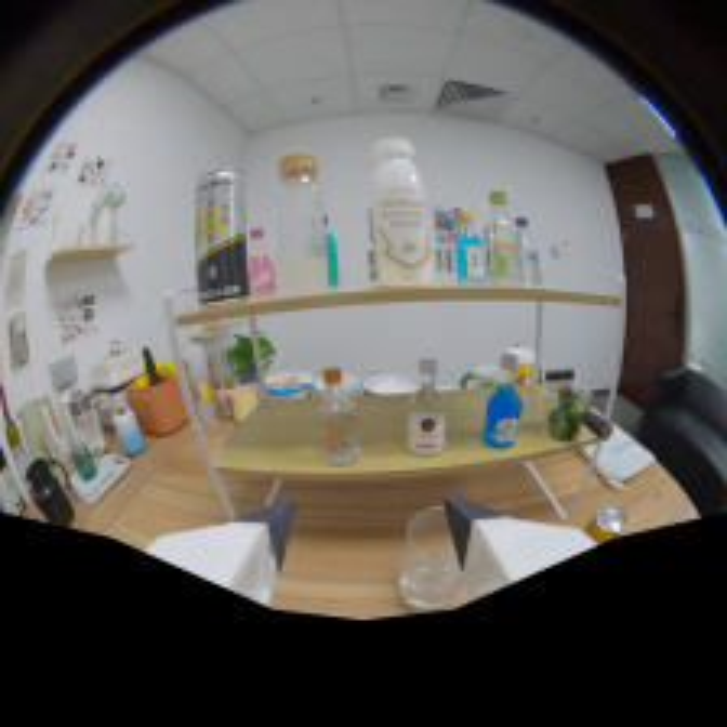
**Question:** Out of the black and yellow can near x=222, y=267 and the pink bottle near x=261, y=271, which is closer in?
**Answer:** The black and yellow can, it seems.

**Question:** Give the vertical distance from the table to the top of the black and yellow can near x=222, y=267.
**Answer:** Its top is 45.9 cm up.

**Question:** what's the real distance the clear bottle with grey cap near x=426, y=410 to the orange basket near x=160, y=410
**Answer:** About 69.9 cm.

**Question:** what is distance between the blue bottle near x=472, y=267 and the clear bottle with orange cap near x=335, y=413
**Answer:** It's about 23.6 cm.

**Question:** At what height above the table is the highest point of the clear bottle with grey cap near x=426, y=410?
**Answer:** Its top is 25.2 cm up.

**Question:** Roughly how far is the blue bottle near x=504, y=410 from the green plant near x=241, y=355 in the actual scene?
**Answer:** Approximately 138.9 cm.

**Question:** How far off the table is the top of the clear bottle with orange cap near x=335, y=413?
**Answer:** It reaches 25.1 cm.

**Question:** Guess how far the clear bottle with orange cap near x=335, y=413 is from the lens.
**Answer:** Around 26.3 cm.

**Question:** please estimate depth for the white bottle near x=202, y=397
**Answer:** The white bottle near x=202, y=397 sits about 72.3 cm away.

